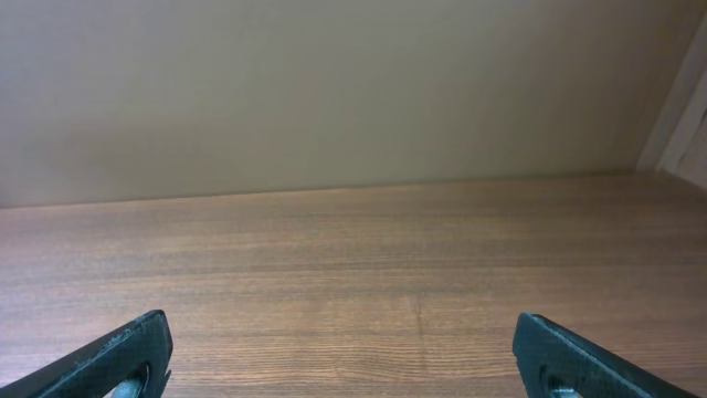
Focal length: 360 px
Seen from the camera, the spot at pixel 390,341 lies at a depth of 326 mm.
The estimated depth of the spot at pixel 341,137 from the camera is 596 mm.
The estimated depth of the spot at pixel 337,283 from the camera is 403 mm.
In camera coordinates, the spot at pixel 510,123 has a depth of 584 mm.
